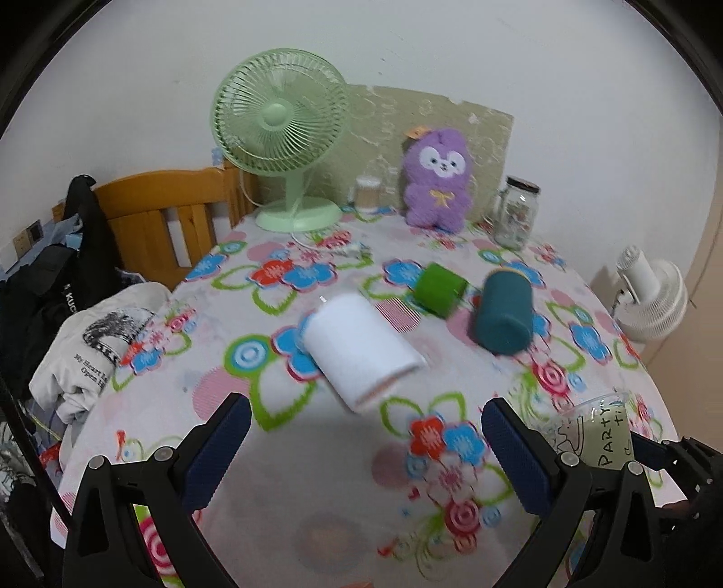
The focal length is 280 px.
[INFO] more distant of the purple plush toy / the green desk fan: the purple plush toy
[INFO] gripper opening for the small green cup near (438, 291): 2.0 inches
